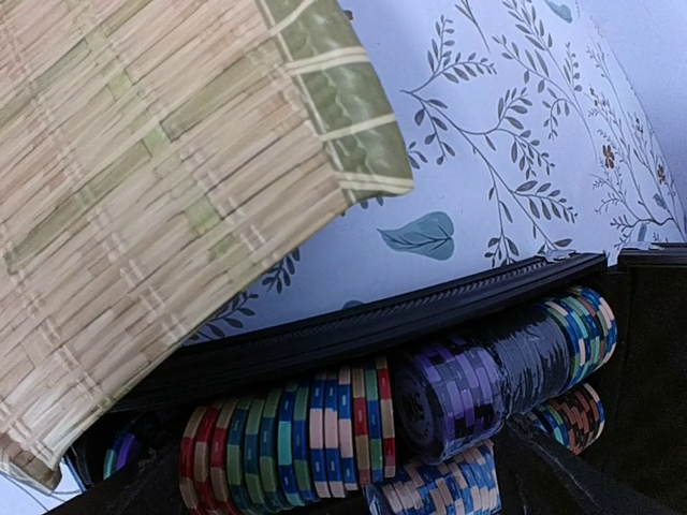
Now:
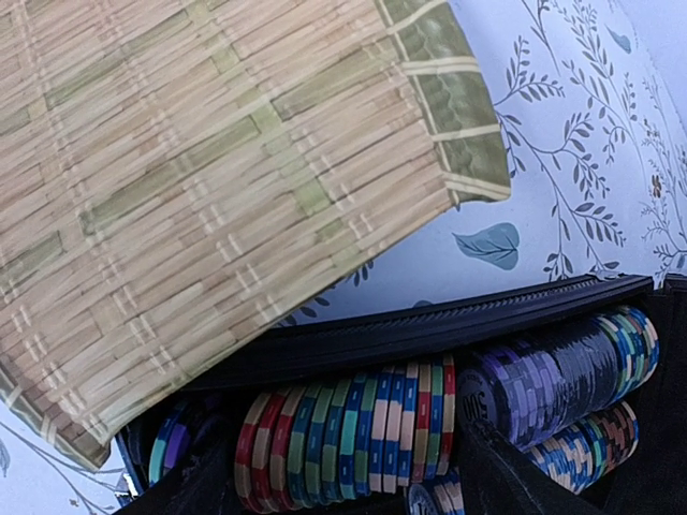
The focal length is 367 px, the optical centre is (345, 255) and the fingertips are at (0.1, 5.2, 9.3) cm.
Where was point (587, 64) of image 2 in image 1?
[522, 38]
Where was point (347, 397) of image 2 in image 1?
[278, 407]
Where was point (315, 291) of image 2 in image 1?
[214, 308]
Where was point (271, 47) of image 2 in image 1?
[160, 67]
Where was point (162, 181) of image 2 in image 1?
[70, 215]
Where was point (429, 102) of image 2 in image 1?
[315, 101]
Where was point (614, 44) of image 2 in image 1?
[552, 14]
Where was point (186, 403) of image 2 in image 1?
[138, 416]
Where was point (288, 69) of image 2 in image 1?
[175, 87]
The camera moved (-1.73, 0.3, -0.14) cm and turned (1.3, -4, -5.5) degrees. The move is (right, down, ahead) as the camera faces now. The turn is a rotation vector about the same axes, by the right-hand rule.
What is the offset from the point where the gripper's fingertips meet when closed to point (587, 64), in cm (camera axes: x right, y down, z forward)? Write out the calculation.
Same point in image 1: (522, 38)
Lens distortion: too large to triangulate
Depth ~ 14.1 cm
Right of the camera ~ 12.3 cm
Down from the camera ~ -9.7 cm
From the fingertips = (right, down, depth) - fingertips = (12.3, -9.7, 14.1) - (0.1, 5.2, 9.3) = (12.2, -14.9, 4.8) cm
Between the fingers? no
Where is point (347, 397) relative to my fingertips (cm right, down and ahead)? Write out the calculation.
Same point in image 1: (278, 407)
Lens distortion: too large to triangulate
Depth ~ 8.8 cm
Right of the camera ~ 0.0 cm
Down from the camera ~ 3.6 cm
From the fingertips = (right, down, depth) - fingertips = (0.0, 3.6, 8.8) - (0.1, 5.2, 9.3) = (-0.1, -1.6, -0.5) cm
Between the fingers? maybe
